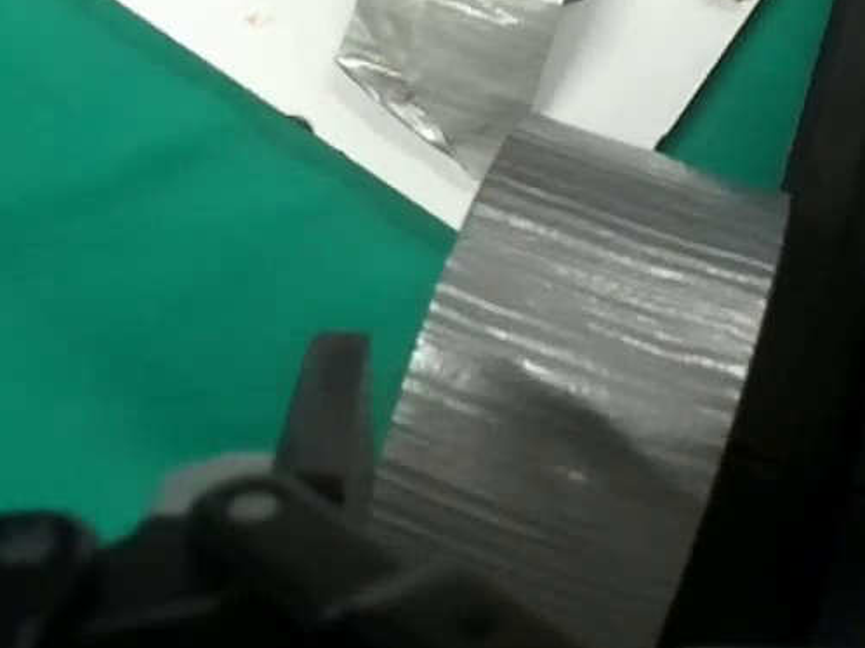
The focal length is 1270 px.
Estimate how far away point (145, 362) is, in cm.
30.0
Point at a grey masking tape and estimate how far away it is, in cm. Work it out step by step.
Position in the image: (605, 282)
Opposite edges: (419, 335), (727, 438)
Apparent size = sqrt((727 - 419)^2 + (438 - 335)^2) = 325 px
True size ≈ 4.9 cm
Distance = focal length * true size / apparent size = 1270 * 4.9 / 325 = 19.1 cm
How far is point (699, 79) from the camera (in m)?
0.29
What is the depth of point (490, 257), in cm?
20.0
